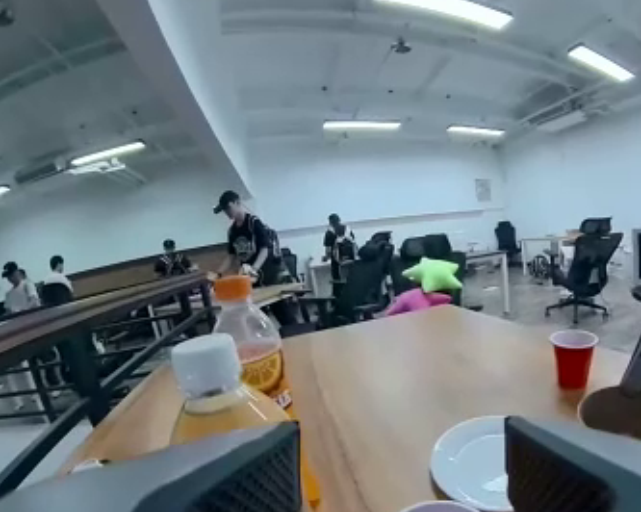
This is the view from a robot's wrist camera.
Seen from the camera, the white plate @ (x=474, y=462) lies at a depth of 24.0 centimeters.
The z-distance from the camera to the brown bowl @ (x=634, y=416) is 16.1 centimeters.
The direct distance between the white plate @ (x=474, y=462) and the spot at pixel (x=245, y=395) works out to 27.5 centimeters.
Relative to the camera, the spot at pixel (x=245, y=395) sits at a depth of 13.6 centimeters.
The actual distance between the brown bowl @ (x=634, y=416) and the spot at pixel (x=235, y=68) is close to 474.1 centimeters.
